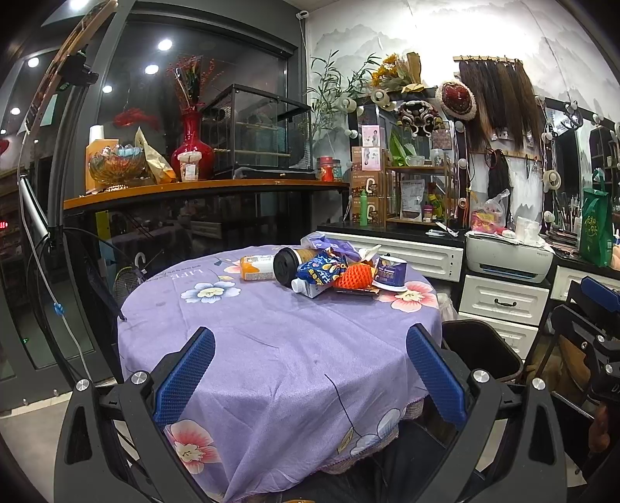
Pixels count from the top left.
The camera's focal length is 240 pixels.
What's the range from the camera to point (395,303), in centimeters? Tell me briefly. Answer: Point (395,303) has a depth from the camera of 44.1 centimeters.
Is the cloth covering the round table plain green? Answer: No, it is purple with flowers.
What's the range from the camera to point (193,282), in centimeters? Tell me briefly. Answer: In camera coordinates, point (193,282) has a depth of 56.6 centimeters.
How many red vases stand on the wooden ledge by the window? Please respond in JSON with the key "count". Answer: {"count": 1}
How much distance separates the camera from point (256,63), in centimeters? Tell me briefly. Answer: Measured from the camera, point (256,63) is 138.0 centimeters away.
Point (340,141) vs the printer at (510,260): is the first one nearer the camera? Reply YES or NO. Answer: NO
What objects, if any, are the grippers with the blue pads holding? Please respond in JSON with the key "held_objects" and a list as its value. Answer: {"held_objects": []}
